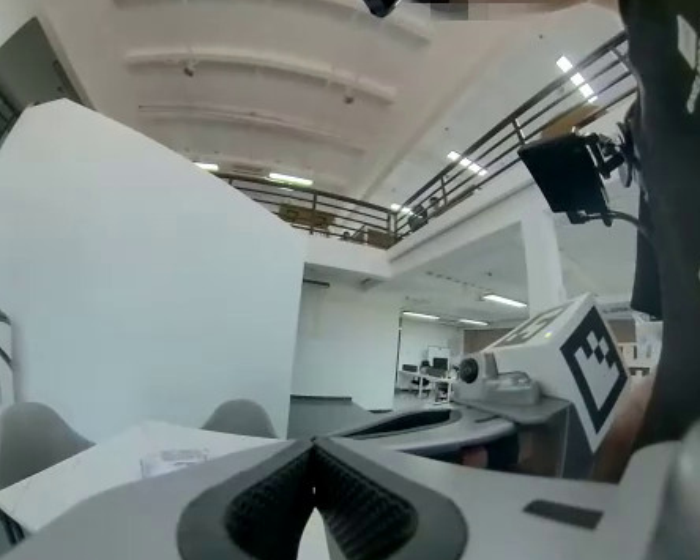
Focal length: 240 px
Query: Find out if the spot at (284, 270) is farther than 0.97 m from the camera
Result: yes
Query: How do the spot at (218, 220) and the spot at (492, 415) compare, which is closer to the camera?
Result: the spot at (492, 415)
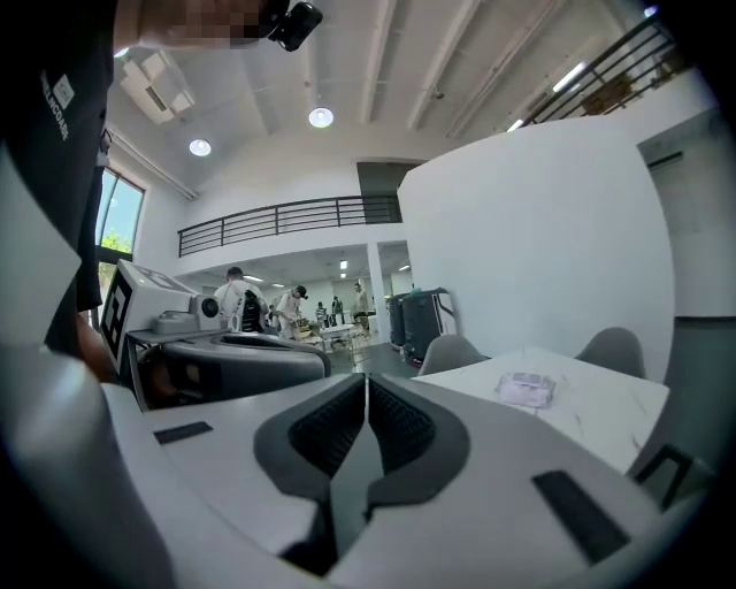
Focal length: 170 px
Query: Find out if the spot at (519, 296) is farther than 3 m from the camera
Result: no
Query: How do the spot at (415, 197) and the spot at (459, 320) compare, which is closer to the camera?
Result: the spot at (459, 320)
